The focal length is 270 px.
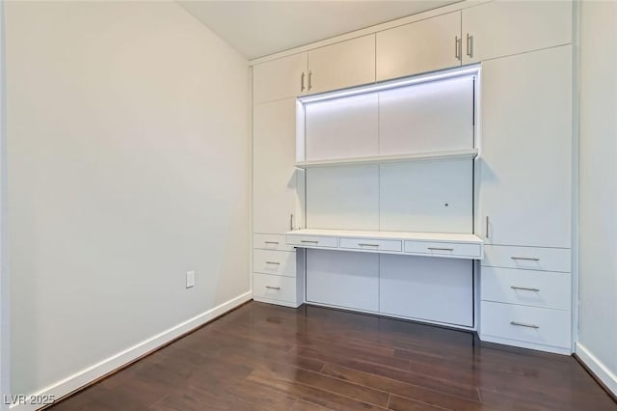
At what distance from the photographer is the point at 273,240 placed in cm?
281

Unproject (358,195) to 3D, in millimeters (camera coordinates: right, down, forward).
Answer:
(482, -98, 2623)

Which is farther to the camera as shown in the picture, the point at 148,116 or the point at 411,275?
the point at 411,275

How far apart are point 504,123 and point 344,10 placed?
1.51 meters

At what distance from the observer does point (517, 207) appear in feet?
6.37

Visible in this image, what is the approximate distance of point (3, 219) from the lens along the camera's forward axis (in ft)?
2.86

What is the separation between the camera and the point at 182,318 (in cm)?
217

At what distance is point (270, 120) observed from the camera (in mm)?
2830

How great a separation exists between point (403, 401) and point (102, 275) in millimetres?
1865

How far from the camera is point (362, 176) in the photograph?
260 centimetres

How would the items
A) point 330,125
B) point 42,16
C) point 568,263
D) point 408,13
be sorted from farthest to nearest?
point 330,125 → point 408,13 → point 568,263 → point 42,16

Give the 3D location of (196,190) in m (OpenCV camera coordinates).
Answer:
(-0.96, -0.13, 2.31)

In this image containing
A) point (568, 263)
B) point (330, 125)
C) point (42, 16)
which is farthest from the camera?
point (330, 125)

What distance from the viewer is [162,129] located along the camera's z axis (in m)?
2.02

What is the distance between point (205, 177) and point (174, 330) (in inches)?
49.7

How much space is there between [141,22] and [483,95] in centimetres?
250

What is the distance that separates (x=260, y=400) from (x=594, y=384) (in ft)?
6.24

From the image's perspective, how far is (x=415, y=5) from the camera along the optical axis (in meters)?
2.13

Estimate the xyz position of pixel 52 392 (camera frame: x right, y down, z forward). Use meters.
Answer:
(-1.33, 0.97, 1.40)

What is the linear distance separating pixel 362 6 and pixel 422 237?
187 cm

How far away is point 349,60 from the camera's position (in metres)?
2.46

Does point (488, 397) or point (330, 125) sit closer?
point (488, 397)

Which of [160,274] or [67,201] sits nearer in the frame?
[67,201]
